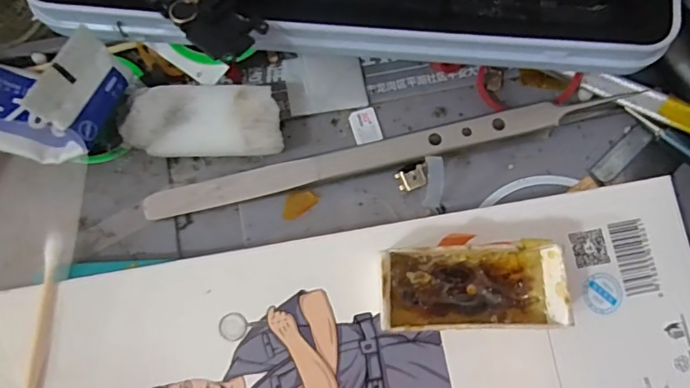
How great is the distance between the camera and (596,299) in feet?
0.46

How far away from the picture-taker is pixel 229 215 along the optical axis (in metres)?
0.15

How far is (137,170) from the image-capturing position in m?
0.16

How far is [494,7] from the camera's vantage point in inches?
5.66

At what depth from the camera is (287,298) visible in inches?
5.49

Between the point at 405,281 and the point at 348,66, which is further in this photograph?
the point at 348,66

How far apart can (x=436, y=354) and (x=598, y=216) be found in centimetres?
6.4

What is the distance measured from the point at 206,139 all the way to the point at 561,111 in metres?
0.11

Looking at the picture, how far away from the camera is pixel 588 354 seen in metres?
0.14

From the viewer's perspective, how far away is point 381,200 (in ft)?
0.52

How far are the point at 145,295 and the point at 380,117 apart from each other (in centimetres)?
9.1

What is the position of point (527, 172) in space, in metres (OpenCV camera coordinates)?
(0.059, -0.007, 0.161)

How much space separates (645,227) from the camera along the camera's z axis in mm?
146

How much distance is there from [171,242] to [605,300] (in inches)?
5.13

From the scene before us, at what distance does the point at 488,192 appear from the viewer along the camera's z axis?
159 mm

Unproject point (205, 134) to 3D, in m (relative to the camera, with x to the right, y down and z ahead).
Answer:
(-0.042, -0.018, 0.149)

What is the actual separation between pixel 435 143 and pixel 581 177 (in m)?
0.05

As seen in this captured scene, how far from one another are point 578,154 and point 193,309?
0.13m

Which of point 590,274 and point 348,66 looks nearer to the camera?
point 590,274

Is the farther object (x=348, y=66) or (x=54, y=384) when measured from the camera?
(x=348, y=66)

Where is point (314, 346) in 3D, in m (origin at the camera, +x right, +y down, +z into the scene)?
(-0.008, 0.042, 0.136)
